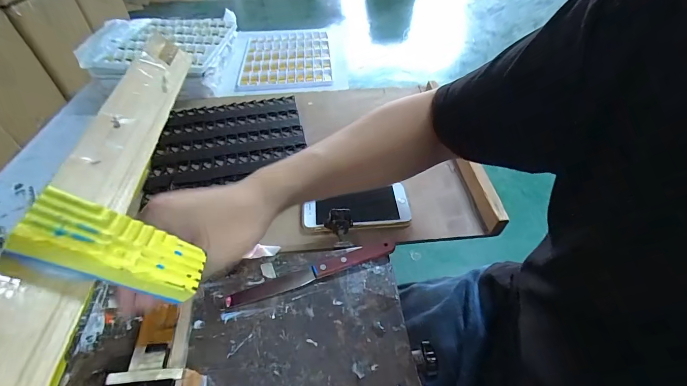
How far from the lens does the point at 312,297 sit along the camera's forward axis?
337mm

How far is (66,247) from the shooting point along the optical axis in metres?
0.10

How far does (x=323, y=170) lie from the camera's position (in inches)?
12.88

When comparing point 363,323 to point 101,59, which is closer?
point 363,323

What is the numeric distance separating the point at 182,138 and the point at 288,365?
466 mm

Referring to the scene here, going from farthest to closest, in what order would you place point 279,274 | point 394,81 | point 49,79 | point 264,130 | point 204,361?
point 394,81 > point 49,79 > point 264,130 > point 279,274 > point 204,361

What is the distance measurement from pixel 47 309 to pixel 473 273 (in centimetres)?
47.6

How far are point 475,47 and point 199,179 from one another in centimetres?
243.4

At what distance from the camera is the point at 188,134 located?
23.93 inches

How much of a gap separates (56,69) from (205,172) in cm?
91.3

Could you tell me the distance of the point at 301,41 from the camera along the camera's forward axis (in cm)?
87.0

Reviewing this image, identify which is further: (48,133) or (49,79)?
(49,79)

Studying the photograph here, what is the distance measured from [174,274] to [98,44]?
2.615 ft

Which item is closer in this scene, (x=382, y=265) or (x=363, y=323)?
(x=363, y=323)

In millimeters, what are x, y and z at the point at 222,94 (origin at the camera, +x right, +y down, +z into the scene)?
(-257, -210, 703)

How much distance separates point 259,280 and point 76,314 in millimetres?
252

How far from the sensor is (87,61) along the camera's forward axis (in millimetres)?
640

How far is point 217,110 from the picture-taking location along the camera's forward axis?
26.01 inches

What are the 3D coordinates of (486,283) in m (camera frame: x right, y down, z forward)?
(0.197, 0.125, 0.458)

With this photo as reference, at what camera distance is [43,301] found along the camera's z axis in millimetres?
97

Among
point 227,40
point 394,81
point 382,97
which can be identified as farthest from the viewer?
point 394,81

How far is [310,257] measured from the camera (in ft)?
1.20

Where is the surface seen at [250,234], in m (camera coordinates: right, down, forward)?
(-0.080, 0.036, 0.284)
